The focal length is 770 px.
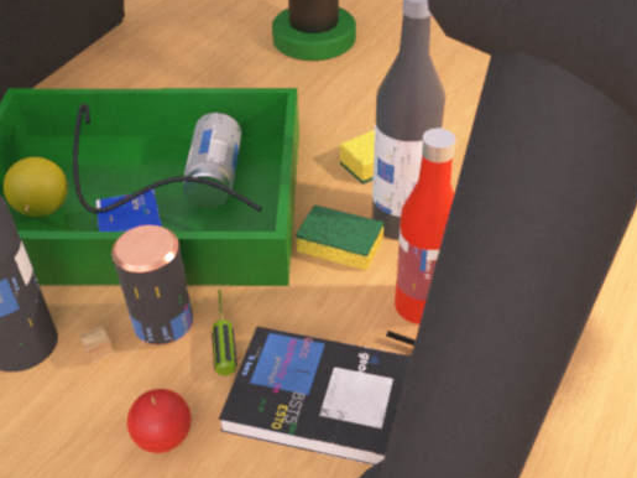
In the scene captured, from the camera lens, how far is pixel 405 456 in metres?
0.42

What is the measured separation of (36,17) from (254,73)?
1.085 ft

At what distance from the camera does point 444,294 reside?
363 millimetres

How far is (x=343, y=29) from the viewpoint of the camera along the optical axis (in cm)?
125.8

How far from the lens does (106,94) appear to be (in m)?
1.06

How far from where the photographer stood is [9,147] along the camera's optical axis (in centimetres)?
104.8

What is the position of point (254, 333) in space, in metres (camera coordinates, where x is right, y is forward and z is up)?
(-0.068, 0.818, -0.100)

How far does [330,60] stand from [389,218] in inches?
16.78

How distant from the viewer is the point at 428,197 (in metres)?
0.74

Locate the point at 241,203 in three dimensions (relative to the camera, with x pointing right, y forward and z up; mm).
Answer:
(-99, 999, 45)

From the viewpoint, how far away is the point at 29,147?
109.4cm

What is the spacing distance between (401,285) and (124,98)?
19.38 inches

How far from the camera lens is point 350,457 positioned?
2.400 ft

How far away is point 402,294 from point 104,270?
0.34 metres
